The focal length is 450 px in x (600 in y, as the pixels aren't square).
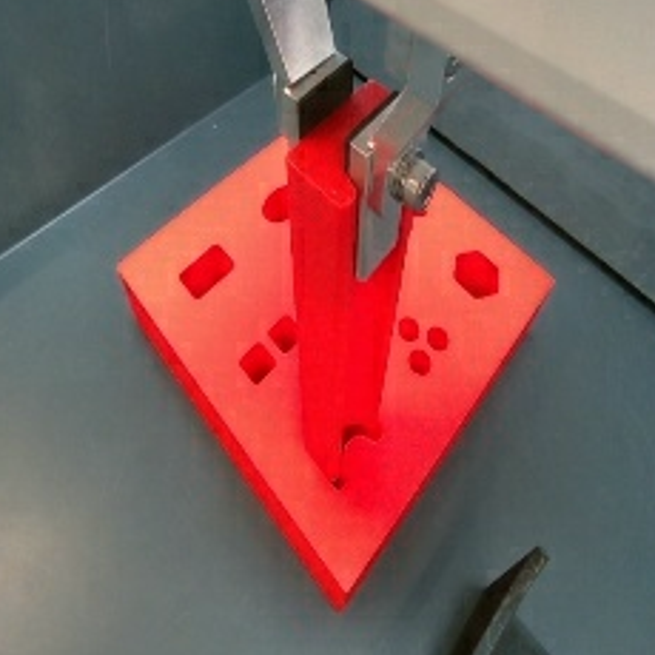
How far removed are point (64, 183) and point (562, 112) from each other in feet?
1.400

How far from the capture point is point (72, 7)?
351mm

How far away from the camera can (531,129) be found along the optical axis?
418mm

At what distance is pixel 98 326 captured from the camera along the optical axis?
13.68 inches

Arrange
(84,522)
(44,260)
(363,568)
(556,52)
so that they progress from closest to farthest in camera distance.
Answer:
(556,52) → (363,568) → (84,522) → (44,260)

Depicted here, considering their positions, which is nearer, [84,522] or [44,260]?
[84,522]

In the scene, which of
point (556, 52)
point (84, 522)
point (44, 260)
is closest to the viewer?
point (556, 52)

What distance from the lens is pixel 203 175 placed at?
429 mm

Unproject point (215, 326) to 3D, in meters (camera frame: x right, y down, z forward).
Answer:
(-0.075, -0.001, 0.294)

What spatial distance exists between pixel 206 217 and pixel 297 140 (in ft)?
0.732

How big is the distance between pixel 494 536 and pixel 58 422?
0.306 m

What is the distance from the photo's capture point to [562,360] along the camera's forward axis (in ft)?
1.172

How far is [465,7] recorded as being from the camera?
0.074m

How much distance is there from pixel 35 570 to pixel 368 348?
237mm

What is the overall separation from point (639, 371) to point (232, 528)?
327 millimetres

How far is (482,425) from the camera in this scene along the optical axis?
0.329 metres

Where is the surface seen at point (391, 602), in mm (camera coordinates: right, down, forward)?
(39, 127, 274)

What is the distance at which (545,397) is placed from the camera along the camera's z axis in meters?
0.342

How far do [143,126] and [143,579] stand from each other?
1.021 ft

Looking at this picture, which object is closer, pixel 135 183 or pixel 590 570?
pixel 590 570

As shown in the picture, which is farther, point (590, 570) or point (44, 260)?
point (44, 260)

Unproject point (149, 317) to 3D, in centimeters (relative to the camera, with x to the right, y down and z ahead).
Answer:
(-12.3, -0.5, 30.3)

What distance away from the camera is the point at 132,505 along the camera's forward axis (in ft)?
0.949
